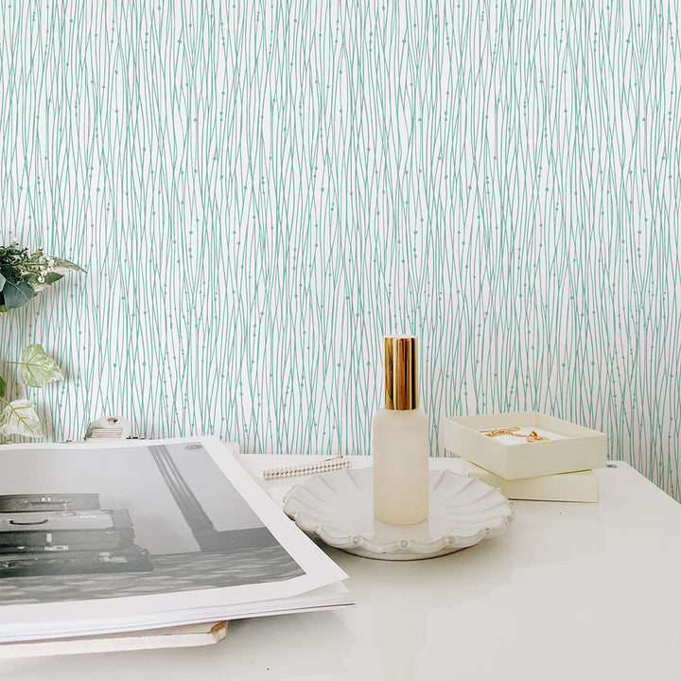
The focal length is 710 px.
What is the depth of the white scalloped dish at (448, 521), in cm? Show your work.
Endpoints: (283, 511), (512, 515)
Physical size ≈ 20.6 cm
Size in pixels = √((512 - 283)² + (515 - 511)²) = 229 px
Depth = focal length · physical size / size in pixels = 710 · 20.6 / 229 = 63.9 cm
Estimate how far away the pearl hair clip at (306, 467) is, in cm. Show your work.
Endpoints: (263, 477), (350, 460)
Physical size ≈ 10.5 cm
Size in pixels = √((350 - 263)² + (477 - 460)²) = 89 px
Depth = focal length · physical size / size in pixels = 710 · 10.5 / 89 = 83.8 cm
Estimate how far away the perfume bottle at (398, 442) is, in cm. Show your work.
Endpoints: (401, 335), (400, 525)
Physical size ≈ 16.7 cm
Size in pixels = √((401 - 400)² + (525 - 335)²) = 190 px
Depth = focal length · physical size / size in pixels = 710 · 16.7 / 190 = 62.4 cm
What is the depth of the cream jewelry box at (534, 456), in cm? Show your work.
Endpoints: (445, 449), (607, 437)
Physical size ≈ 17.0 cm
Size in pixels = √((607 - 445)² + (449 - 437)²) = 162 px
Depth = focal length · physical size / size in pixels = 710 · 17.0 / 162 = 74.5 cm
